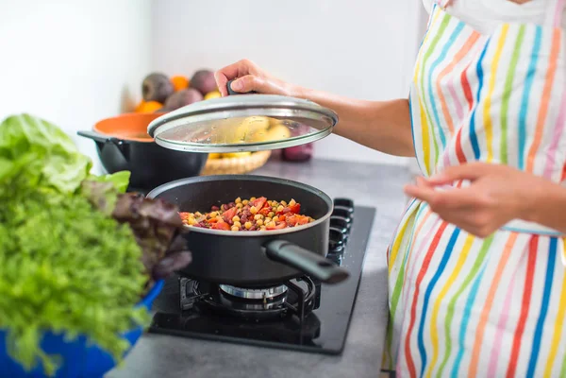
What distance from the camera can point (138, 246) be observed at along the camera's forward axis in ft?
2.18

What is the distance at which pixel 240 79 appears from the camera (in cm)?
104

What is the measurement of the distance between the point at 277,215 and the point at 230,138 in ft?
0.60

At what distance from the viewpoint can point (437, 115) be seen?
36.6 inches

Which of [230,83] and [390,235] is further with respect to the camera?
[390,235]

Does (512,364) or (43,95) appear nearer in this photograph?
(512,364)

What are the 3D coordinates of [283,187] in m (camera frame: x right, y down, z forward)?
(0.00, 0.00, 1.09)

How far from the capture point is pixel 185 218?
0.99 metres

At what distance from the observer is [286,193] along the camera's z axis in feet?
3.59

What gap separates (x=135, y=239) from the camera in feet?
2.19

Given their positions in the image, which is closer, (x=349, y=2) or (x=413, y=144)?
(x=413, y=144)

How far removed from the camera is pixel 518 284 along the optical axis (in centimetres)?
82

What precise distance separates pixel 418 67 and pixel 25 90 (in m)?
0.77

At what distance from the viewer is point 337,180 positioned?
168 centimetres

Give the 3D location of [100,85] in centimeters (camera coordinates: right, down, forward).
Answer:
(-46, -26, 153)

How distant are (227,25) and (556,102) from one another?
1159 mm

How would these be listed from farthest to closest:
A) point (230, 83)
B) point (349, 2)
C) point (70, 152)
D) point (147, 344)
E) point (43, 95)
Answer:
point (349, 2)
point (43, 95)
point (230, 83)
point (147, 344)
point (70, 152)

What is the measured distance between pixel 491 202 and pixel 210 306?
0.45m

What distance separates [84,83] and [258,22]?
554mm

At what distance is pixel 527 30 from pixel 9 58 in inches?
36.0

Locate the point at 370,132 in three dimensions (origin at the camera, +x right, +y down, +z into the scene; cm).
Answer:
(16, -10, 114)

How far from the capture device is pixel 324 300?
96 cm

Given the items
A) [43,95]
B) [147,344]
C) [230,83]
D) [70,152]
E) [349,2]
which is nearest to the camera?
[70,152]
